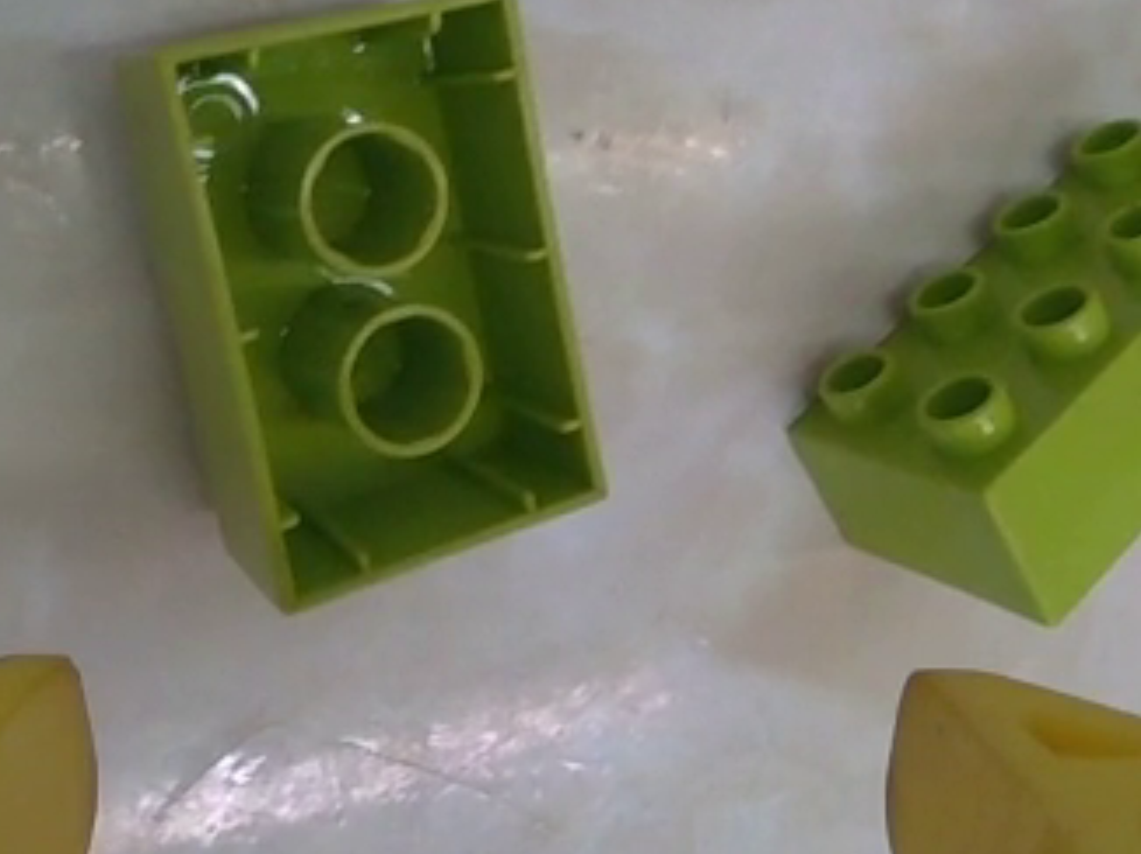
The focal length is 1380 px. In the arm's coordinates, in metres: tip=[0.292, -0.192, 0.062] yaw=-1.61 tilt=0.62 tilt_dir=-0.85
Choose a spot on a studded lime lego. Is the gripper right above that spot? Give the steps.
Studded lime lego: at (1093, 362)
Where the gripper would land: (349, 623)
Error right in the picture: about 0.080 m
Error up in the picture: about 0.019 m
Picture right, in the arm's axes = (cos(yaw), sin(yaw)) = (cos(-1.61), sin(-1.61)) = (-0.039, -0.999)
Picture up, in the arm's axes = (-sin(yaw), cos(yaw)) = (0.999, -0.039)
Move = error right * picture right + error up * picture up = 0.080 * (-0.039, -0.999) + 0.019 * (0.999, -0.039) = (0.016, -0.081) m
Target = tip + move = (0.292, -0.192) + (0.016, -0.081) = (0.308, -0.273) m
Length of the move = sqrt(0.016^2 + (-0.081)^2) = 0.083 m
Lined up (within 0.02 m)? 0.083 >= 0.02, so no
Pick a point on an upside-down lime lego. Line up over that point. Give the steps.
Upside-down lime lego: at (376, 292)
Where the gripper would land: (349, 623)
Error right in the picture: about 0.006 m
Error up in the picture: about 0.027 m
Picture right, in the arm's axes = (cos(yaw), sin(yaw)) = (cos(-1.61), sin(-1.61)) = (-0.039, -0.999)
Picture up, in the arm's axes = (-sin(yaw), cos(yaw)) = (0.999, -0.039)
Move = error right * picture right + error up * picture up = 0.006 * (-0.039, -0.999) + 0.027 * (0.999, -0.039) = (0.027, -0.007) m
Target = tip + move = (0.292, -0.192) + (0.027, -0.007) = (0.319, -0.199) m
Length of the move = sqrt(0.027^2 + (-0.007)^2) = 0.028 m
Lined up before the move (within 0.02 m)? 0.028 >= 0.02, so no
